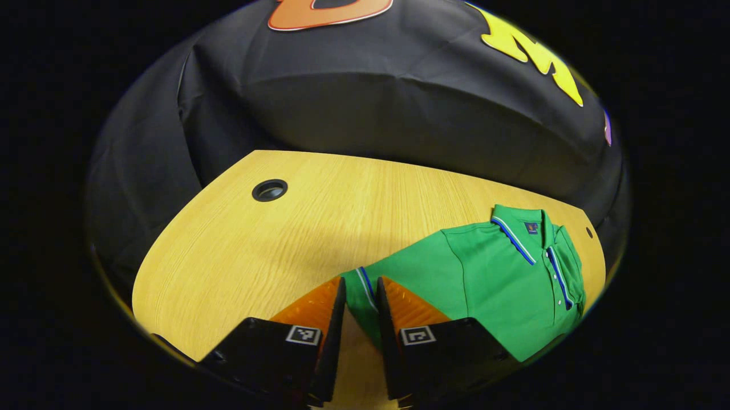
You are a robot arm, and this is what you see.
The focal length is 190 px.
the pale wooden table at (274, 245) z distance from camera	160 mm
the pale wooden table at (274, 245) ↔ the spot at pixel (398, 131) distance	269 mm
the spot at pixel (450, 143) distance to camera	277 mm
foreground pick, the green polo shirt at (485, 279) vs the spot at pixel (337, 152)	the green polo shirt at (485, 279)
